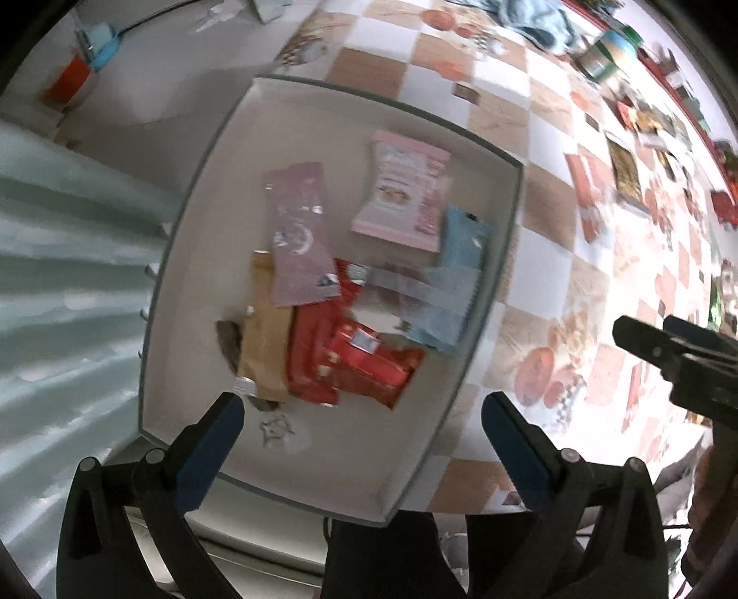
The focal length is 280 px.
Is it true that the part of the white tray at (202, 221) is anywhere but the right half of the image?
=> Yes.
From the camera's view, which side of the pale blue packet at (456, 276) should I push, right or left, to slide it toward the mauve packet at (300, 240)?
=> Right.
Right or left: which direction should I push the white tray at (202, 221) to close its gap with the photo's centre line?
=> Right.
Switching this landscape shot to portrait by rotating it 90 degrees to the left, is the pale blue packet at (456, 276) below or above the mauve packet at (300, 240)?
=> Above.
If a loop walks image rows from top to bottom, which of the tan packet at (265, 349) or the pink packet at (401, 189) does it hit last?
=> The tan packet.
